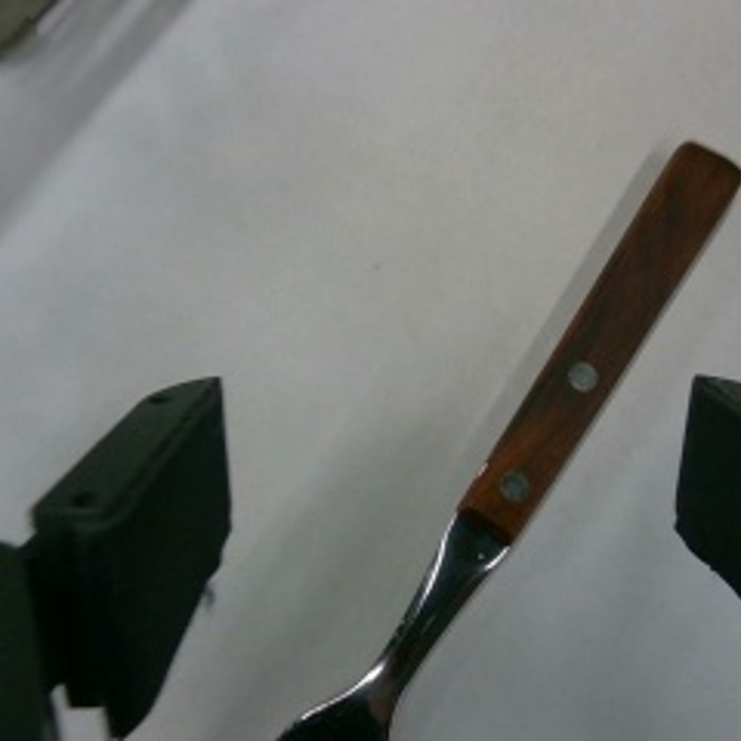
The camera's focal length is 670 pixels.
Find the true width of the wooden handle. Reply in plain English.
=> A grasp on the wooden handle requires a jaw opening of about 14 mm.
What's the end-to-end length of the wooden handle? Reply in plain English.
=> The real-world length of the wooden handle comes to approximately 97 mm.
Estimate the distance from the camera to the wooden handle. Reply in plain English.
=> The photo places the wooden handle at a depth of 141 mm.
